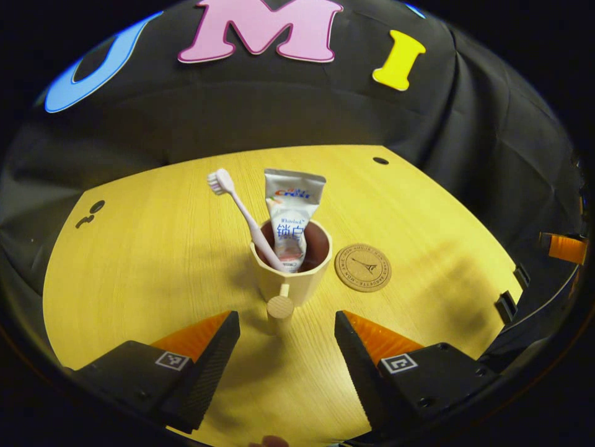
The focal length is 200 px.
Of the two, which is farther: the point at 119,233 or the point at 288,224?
the point at 119,233

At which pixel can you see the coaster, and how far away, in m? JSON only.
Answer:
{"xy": [363, 267], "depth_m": 0.271}

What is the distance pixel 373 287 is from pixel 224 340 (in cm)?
21.4

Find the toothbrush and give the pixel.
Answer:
[242,211]

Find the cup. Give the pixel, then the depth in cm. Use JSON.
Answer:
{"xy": [291, 279], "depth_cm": 15.4}

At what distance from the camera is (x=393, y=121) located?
1.824 feet

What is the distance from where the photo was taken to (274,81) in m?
0.346

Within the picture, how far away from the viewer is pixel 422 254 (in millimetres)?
297

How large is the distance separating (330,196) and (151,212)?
1.198 ft

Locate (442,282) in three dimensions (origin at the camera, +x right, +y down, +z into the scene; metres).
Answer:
(0.243, 0.108, 0.253)

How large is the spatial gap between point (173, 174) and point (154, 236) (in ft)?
0.762

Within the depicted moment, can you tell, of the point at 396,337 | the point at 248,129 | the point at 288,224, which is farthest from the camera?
the point at 248,129

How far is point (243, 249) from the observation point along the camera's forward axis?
0.910 feet

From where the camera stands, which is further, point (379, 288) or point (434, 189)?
point (434, 189)

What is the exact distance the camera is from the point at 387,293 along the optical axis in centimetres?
24.1

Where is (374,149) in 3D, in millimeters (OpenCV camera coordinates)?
(285, -309, 652)

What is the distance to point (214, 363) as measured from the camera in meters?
0.071

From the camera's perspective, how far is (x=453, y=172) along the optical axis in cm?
66.3

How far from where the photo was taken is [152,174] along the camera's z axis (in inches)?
16.16

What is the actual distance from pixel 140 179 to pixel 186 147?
16.0 cm
